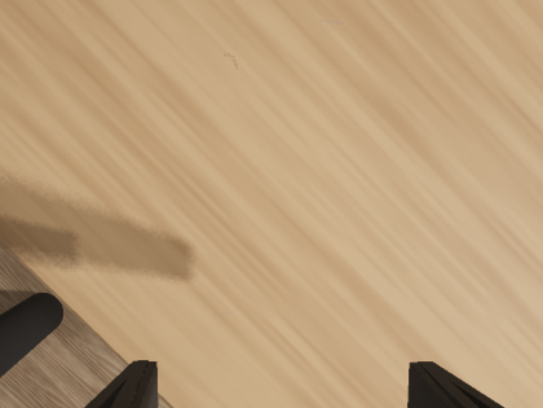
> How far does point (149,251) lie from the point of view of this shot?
about 18.2 centimetres
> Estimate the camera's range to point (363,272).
about 18.9 centimetres
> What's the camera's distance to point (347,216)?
about 18.7 centimetres
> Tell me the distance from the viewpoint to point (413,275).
about 19.0 centimetres
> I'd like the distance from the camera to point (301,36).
about 18.2 centimetres
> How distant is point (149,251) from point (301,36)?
about 9.3 centimetres
